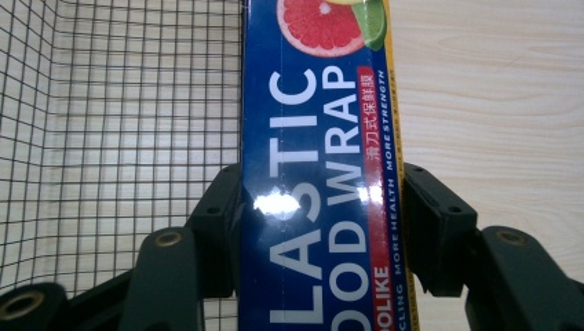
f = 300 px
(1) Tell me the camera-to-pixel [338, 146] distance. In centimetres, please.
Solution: 8.1 cm.
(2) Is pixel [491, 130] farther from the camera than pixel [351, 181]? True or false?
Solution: True.
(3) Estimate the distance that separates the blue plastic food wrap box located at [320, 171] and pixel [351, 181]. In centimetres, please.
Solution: 0.9 cm.
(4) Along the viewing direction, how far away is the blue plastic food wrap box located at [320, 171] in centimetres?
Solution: 8.0 cm.
